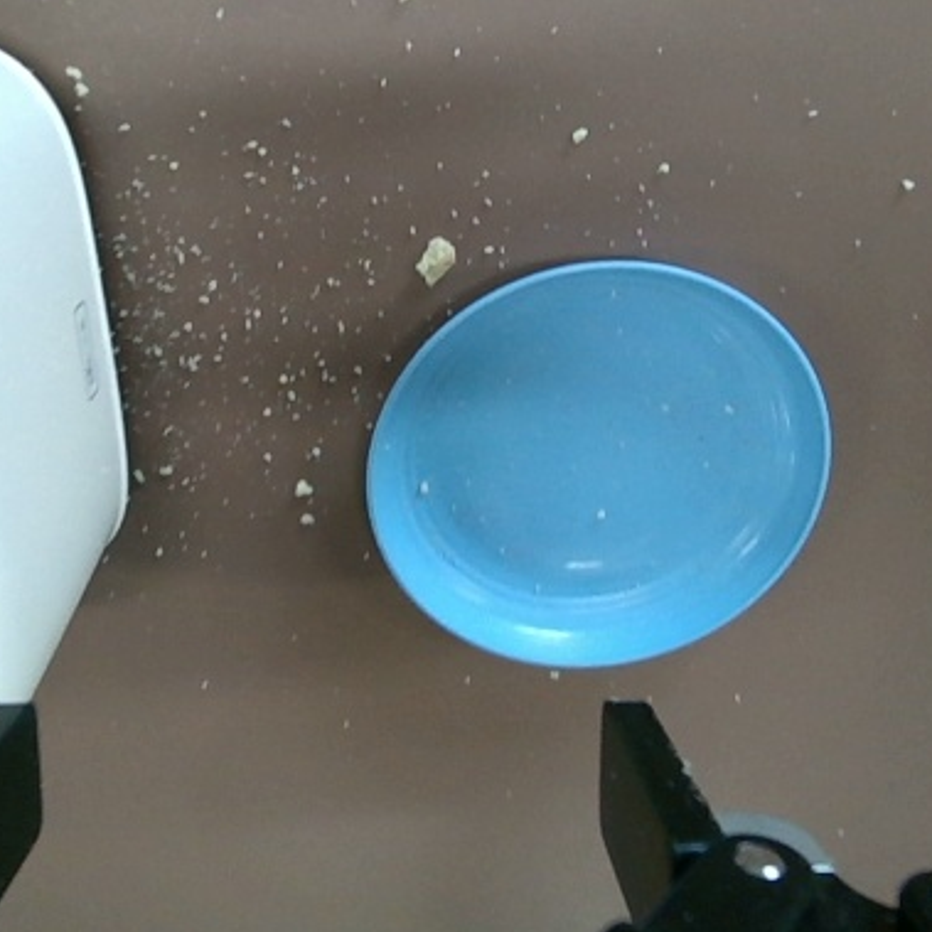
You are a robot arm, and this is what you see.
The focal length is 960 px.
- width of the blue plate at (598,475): 196 millimeters
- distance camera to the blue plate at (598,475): 429 millimeters
